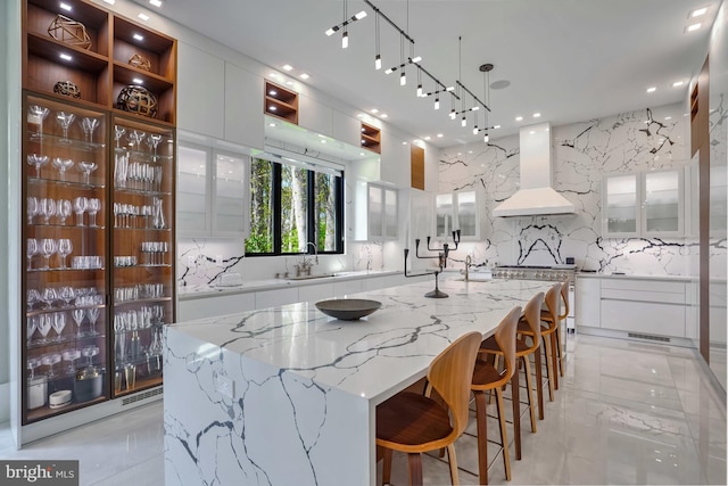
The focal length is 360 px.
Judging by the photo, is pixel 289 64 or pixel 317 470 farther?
pixel 289 64

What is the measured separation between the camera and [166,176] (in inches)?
121

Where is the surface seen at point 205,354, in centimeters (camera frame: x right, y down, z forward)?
(-66, 46, 148)

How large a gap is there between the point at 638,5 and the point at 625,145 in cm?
297

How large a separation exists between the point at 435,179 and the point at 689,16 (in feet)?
13.6

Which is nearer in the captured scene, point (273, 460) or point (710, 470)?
point (273, 460)

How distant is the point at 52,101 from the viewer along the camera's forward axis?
96.2 inches

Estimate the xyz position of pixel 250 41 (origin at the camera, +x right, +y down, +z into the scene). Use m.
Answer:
(-1.05, -1.87, 3.31)

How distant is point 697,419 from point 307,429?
10.2 ft

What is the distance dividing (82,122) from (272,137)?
80.6 inches

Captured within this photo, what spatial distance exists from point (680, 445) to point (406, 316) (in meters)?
1.99

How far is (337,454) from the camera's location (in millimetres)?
1021

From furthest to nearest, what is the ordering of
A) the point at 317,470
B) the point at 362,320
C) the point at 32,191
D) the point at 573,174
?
the point at 573,174, the point at 32,191, the point at 362,320, the point at 317,470

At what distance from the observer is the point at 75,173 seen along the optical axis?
265 centimetres

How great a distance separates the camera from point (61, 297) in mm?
2572

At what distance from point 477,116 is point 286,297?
3731 millimetres

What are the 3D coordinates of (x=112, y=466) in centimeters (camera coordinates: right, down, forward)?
(-145, 129, 206)

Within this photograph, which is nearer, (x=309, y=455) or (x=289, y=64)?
(x=309, y=455)

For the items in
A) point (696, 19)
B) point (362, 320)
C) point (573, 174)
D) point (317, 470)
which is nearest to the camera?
point (317, 470)

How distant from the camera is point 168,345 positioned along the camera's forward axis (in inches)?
67.2

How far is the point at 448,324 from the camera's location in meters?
1.85

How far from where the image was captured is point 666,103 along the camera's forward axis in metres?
4.82

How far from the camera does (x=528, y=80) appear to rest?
4070 mm
